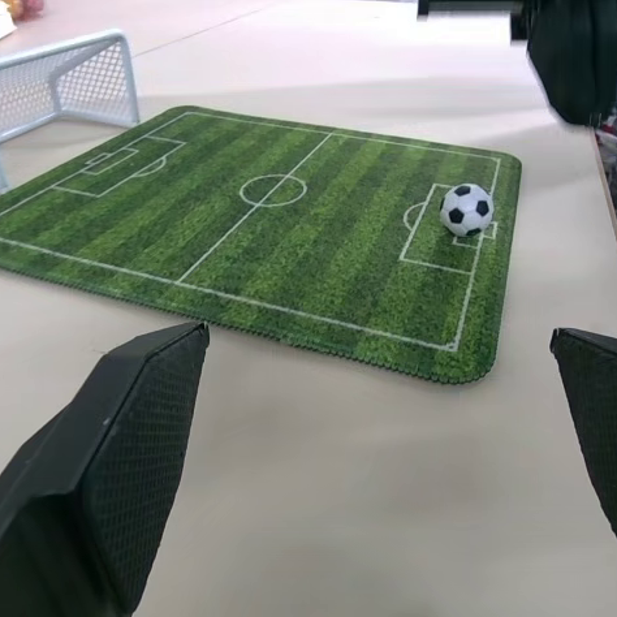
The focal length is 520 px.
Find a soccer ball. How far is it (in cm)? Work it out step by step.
Position in the image: (467, 205)
Endpoints: (440, 210), (492, 210)
Apparent size = 492 − 440 = 52 px
Actual size ≈ 2.3 cm
Distance from the camera = focal length × actual size / apparent size = 520 × 2.3 / 52 = 23.0 cm
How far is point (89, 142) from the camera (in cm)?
30.5
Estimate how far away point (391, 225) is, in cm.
23.6
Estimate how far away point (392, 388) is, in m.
0.16
